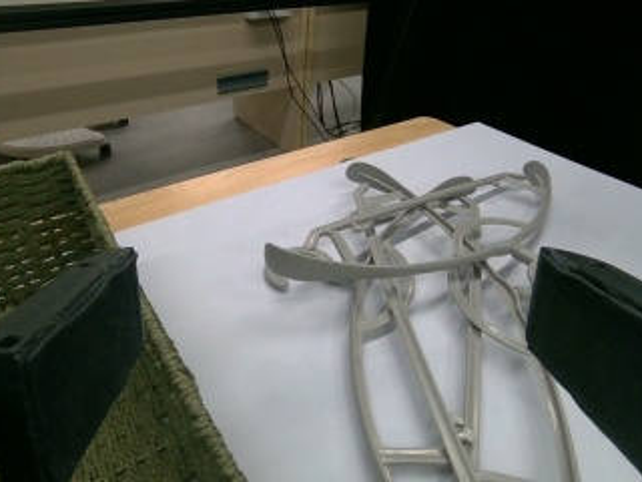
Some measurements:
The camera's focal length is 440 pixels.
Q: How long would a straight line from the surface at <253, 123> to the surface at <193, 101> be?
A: 0.6 metres
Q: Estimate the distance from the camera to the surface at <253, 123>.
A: 2.1 metres
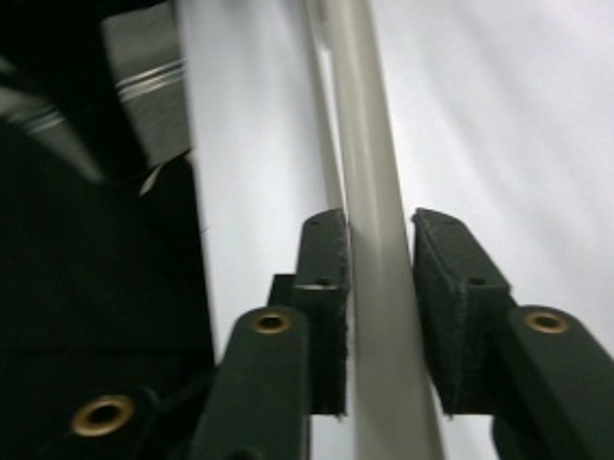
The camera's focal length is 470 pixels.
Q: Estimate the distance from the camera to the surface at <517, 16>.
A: 0.3 metres
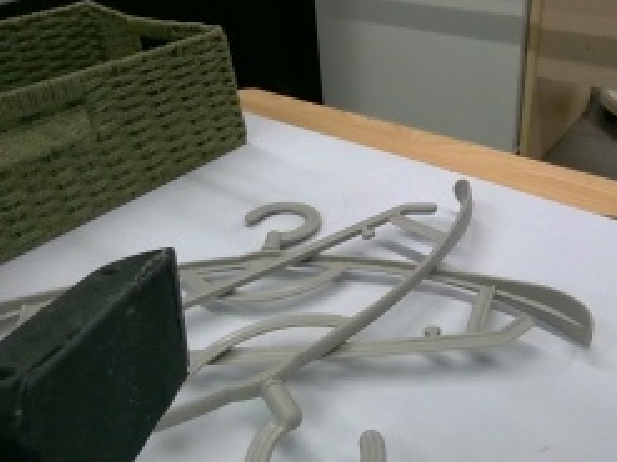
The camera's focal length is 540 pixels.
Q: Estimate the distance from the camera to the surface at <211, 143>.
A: 0.6 metres
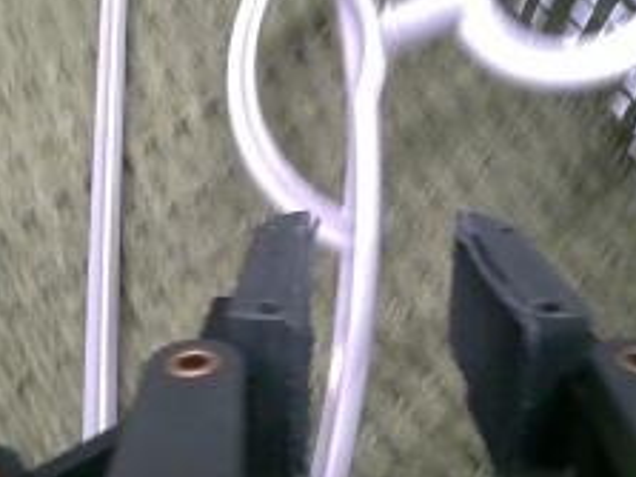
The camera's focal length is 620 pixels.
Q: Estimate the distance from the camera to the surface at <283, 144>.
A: 0.2 metres
